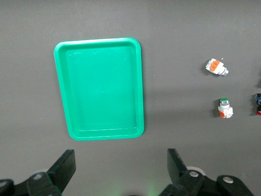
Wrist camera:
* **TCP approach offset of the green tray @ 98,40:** 329mm.
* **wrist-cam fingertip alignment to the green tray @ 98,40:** Left: 92mm / up: 212mm.
